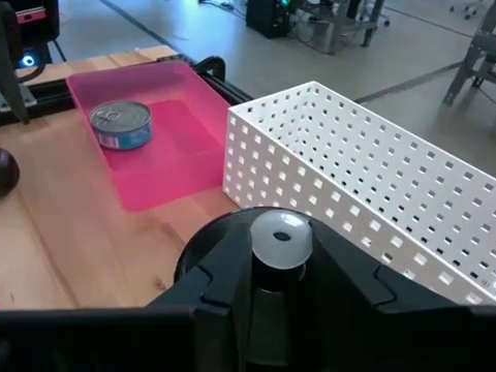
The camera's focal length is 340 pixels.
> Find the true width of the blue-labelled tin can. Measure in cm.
7.8 centimetres
